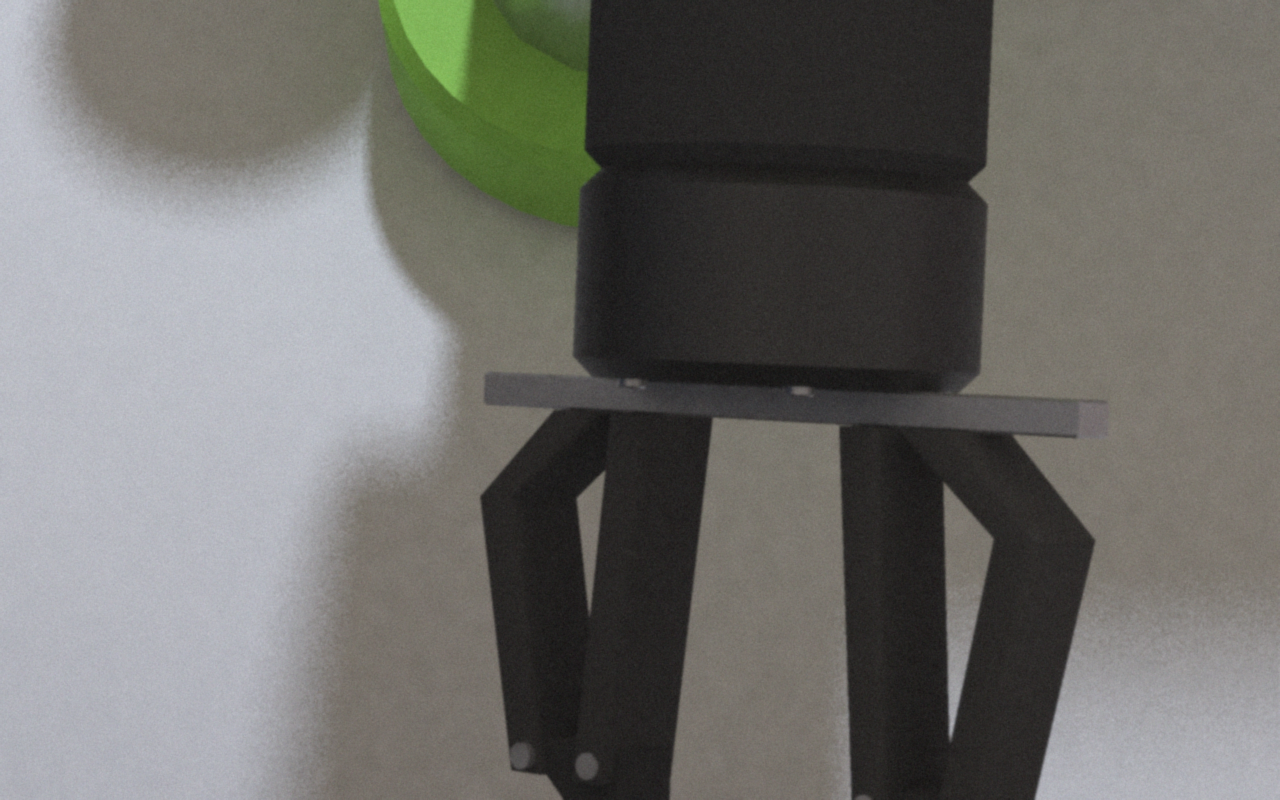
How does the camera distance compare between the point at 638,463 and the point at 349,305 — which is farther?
the point at 349,305

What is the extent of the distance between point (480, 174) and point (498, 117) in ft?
0.076

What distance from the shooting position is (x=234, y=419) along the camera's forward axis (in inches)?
29.29

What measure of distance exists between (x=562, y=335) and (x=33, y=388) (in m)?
0.136

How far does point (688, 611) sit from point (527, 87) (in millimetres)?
266

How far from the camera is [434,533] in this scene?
2.392 feet

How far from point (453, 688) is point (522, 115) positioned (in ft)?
0.480

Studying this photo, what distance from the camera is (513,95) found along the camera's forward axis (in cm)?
74.4

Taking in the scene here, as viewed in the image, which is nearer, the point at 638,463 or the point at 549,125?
the point at 638,463

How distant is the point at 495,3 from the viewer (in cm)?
75.5

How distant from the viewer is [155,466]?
73.9 cm

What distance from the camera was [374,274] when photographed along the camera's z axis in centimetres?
76.2

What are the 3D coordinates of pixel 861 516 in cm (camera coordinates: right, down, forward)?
(3.5, 1.9, 46.4)

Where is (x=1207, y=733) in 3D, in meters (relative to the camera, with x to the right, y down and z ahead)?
(0.136, 0.080, 0.702)

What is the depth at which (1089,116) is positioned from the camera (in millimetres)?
778

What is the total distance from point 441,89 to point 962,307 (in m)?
0.302

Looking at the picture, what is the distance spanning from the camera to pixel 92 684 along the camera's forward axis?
0.713 metres

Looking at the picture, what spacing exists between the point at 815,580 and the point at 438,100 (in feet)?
0.512

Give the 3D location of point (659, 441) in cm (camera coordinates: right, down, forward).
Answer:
(0.3, 0.7, 49.6)

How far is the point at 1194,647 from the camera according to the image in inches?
28.02
